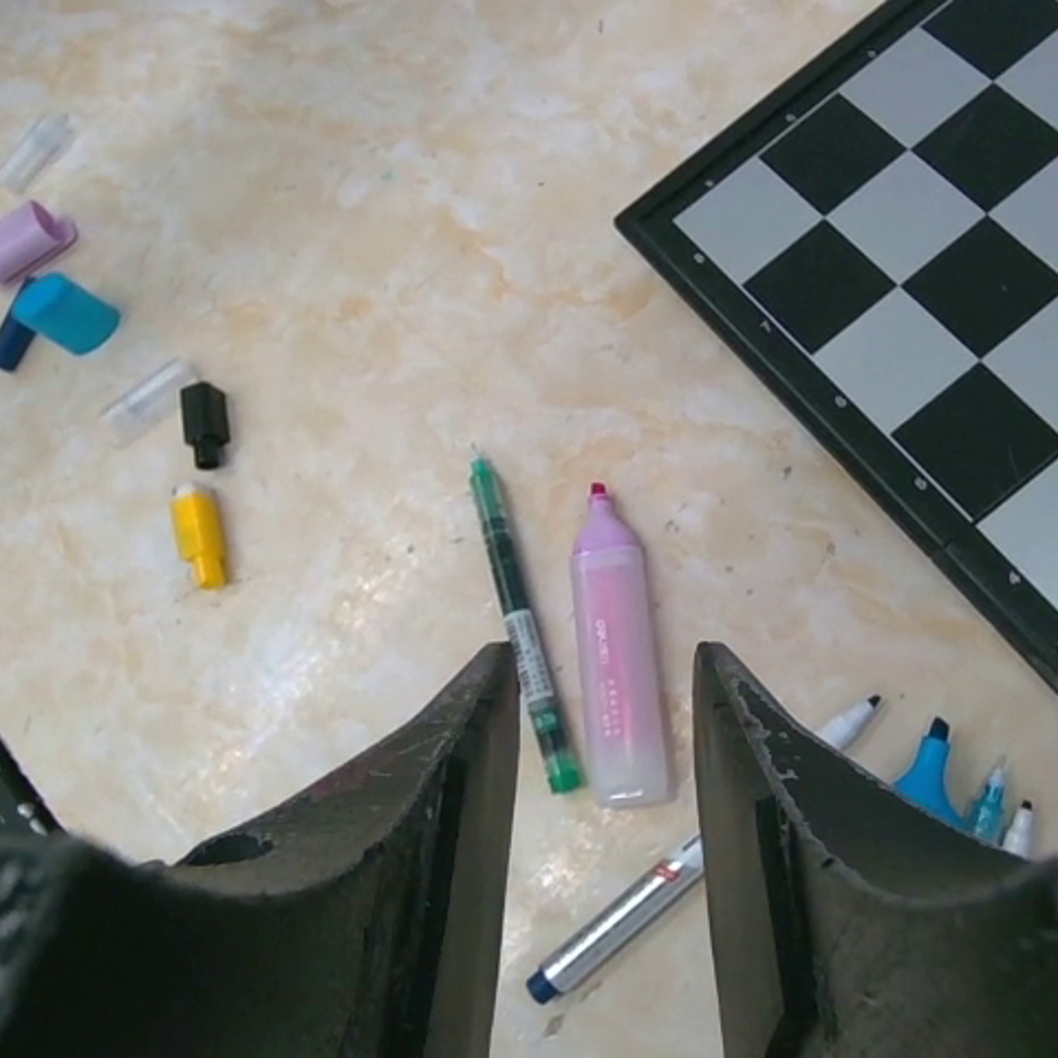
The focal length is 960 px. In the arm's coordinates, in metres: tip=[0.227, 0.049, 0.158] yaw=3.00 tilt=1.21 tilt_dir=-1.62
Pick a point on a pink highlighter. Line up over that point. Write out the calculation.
Pink highlighter: at (629, 759)
Going straight down, the gripper lands at: (726, 761)
Error right in the image ≈ -0.027 m
Error up in the image ≈ -0.001 m
Image right, in the arm's axes = (cos(yaw), sin(yaw)) = (cos(3.00), sin(3.00)) = (-0.990, 0.141)
Image up, in the arm's axes = (-sin(yaw), cos(yaw)) = (-0.141, -0.990)
Move = error right × image right + error up × image up = -0.027 × (-0.990, 0.141) + (-0.001) × (-0.141, -0.990) = (0.027, -0.003) m
New position = tip + move = (0.227, 0.049) + (0.027, -0.003) = (0.254, 0.046) m
Distance to move = √(0.027² + (-0.003)²) = 0.027 m
Lined up already (within 0.02 m)? 0.027 ≥ 0.02, so no
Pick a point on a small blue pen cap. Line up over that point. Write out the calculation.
Small blue pen cap: at (58, 309)
Going straight down, the gripper lands at: (726, 761)
Error right in the image ≈ -0.257 m
Error up in the image ≈ 0.175 m
Image right, in the arm's axes = (cos(yaw), sin(yaw)) = (cos(3.00), sin(3.00)) = (-0.990, 0.141)
Image up, in the arm's axes = (-sin(yaw), cos(yaw)) = (-0.141, -0.990)
Move = error right × image right + error up × image up = -0.257 × (-0.990, 0.141) + 0.175 × (-0.141, -0.990) = (0.230, -0.209) m
New position = tip + move = (0.227, 0.049) + (0.230, -0.209) = (0.457, -0.160) m
Distance to move = √(0.230² + (-0.209)²) = 0.311 m
Lined up already (within 0.02 m)? 0.311 ≥ 0.02, so no
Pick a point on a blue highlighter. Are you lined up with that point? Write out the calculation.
Blue highlighter: at (933, 754)
Going straight down, the gripper lands at: (726, 761)
Error right in the image ≈ 0.060 m
Error up in the image ≈ -0.001 m
Image right, in the arm's axes = (cos(yaw), sin(yaw)) = (cos(3.00), sin(3.00)) = (-0.990, 0.141)
Image up, in the arm's axes = (-sin(yaw), cos(yaw)) = (-0.141, -0.990)
Move = error right × image right + error up × image up = 0.060 × (-0.990, 0.141) + (-0.001) × (-0.141, -0.990) = (-0.059, 0.009) m
New position = tip + move = (0.227, 0.049) + (-0.059, 0.009) = (0.168, 0.058) m
Distance to move = √((-0.059)² + 0.009²) = 0.060 m
Lined up (within 0.02 m)? 0.060 ≥ 0.02, so no
